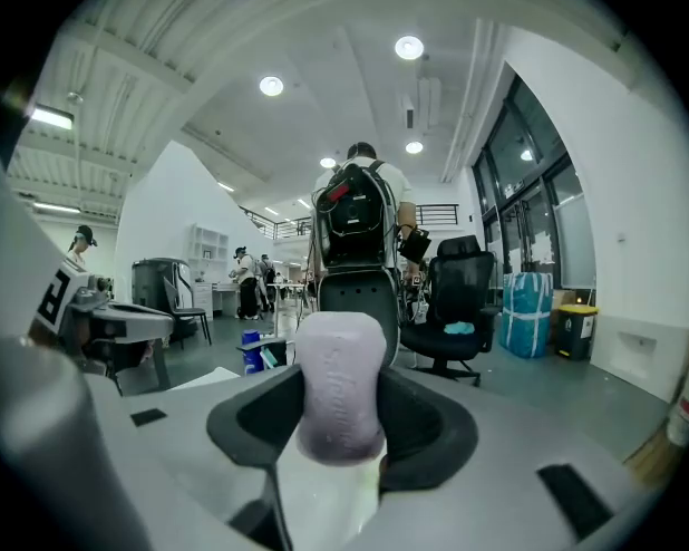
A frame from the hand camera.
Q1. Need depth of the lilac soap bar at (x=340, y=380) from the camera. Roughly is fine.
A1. 0.1m

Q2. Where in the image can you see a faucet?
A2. no faucet in this image

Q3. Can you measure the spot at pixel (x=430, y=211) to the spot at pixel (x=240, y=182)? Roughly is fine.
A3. 7.1m

